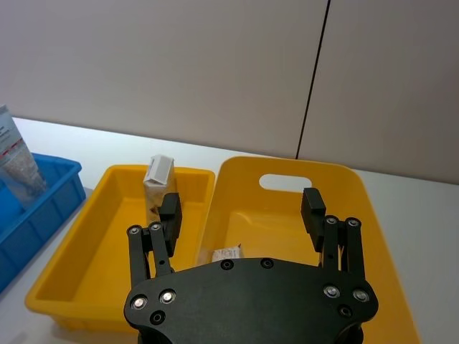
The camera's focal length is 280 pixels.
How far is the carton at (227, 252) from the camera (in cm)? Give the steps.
Real size ≈ 3.6 cm
Endpoints: (212, 255), (241, 251)
Size in pixels = √((241 - 212)² + (255 - 251)²) = 29 px
Distance from the camera = focal length · real size / size in pixels = 280 · 3.6 / 29 = 34.8 cm
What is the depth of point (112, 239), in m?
0.441
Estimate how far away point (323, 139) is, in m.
0.589
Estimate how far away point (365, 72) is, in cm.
48.9
